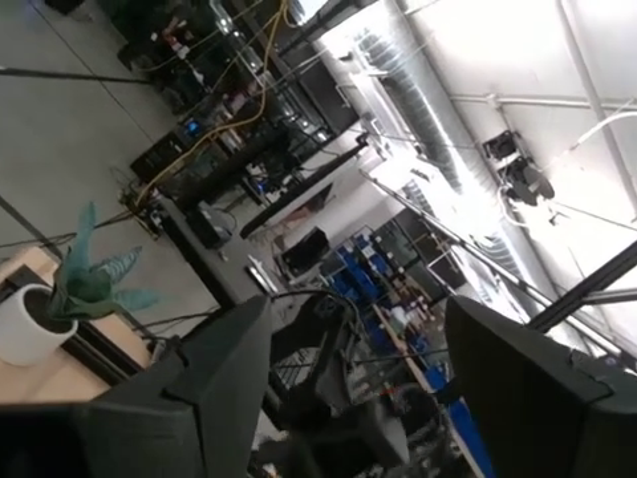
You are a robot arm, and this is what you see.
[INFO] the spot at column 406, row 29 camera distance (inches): 167
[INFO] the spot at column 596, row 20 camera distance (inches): 99
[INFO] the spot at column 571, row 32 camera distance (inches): 105
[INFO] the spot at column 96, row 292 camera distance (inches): 24
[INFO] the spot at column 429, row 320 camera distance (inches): 201
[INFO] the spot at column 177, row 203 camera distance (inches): 50
